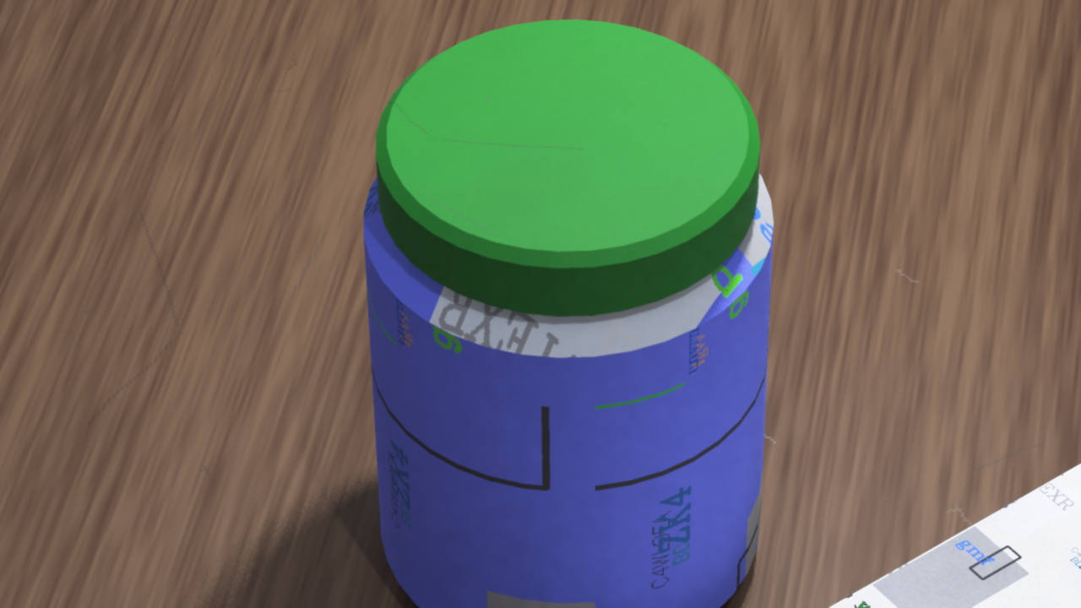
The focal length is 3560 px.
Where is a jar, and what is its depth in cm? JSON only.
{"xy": [568, 323], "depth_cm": 61.2}
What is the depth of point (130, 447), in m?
0.72
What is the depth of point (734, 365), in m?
0.63
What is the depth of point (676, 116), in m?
0.63
